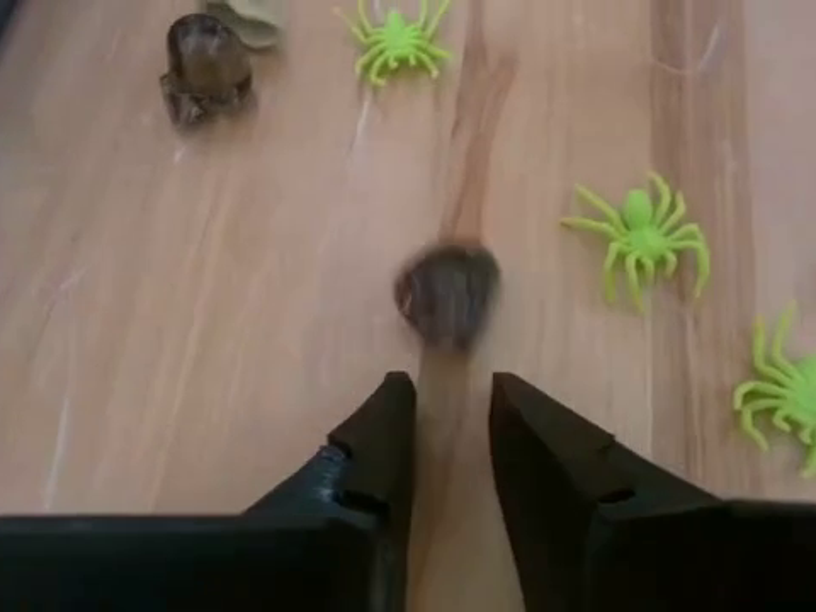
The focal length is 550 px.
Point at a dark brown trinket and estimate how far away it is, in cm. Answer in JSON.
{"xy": [446, 286], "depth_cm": 11.2}
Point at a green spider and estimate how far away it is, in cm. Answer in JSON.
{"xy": [794, 391], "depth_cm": 10.8}
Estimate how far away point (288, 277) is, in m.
0.12
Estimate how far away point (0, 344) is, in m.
0.12
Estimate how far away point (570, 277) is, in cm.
11.9
